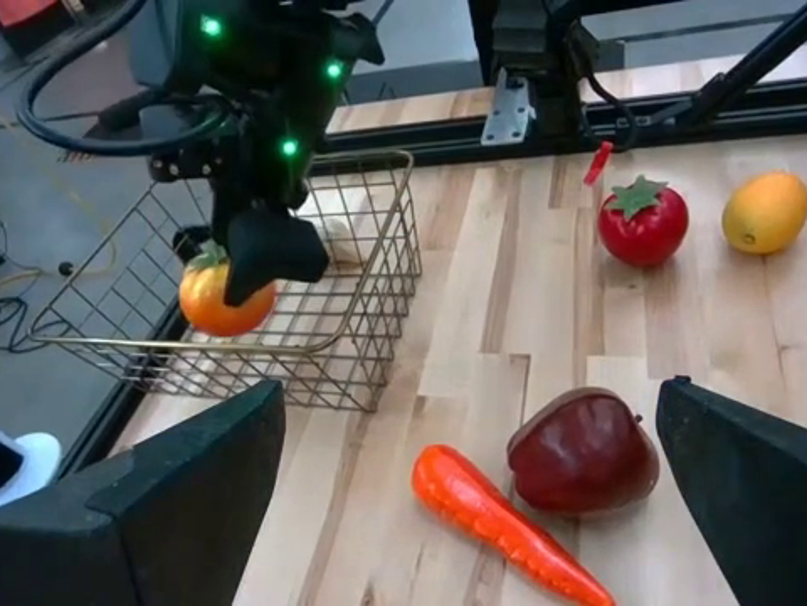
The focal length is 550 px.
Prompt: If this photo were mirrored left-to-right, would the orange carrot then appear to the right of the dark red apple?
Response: yes

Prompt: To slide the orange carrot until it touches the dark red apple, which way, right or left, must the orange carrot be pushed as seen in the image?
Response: right

